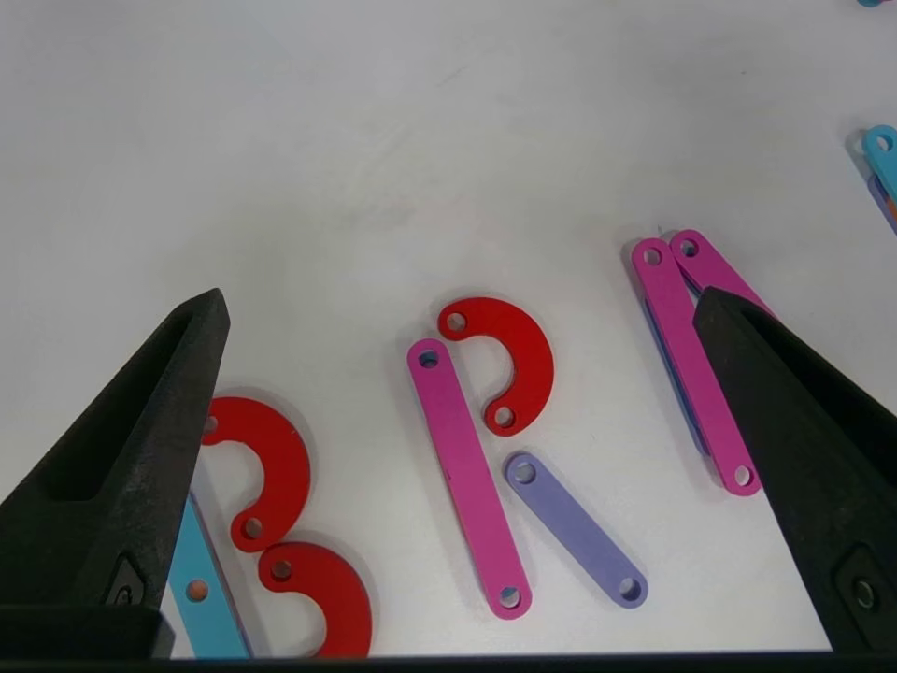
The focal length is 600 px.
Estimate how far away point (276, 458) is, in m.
0.272
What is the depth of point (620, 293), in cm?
30.3
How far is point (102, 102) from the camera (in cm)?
30.5
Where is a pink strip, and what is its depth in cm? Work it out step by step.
Pixel: (431, 367)
Opposite edges: (421, 340), (515, 617)
Size in the image = sqrt((515 - 421)**2 + (617 - 340)**2) = 293 px
True size ~ 13.1 cm
Depth = focal length * true size / size in the image = 600 * 13.1 / 293 = 26.8 cm
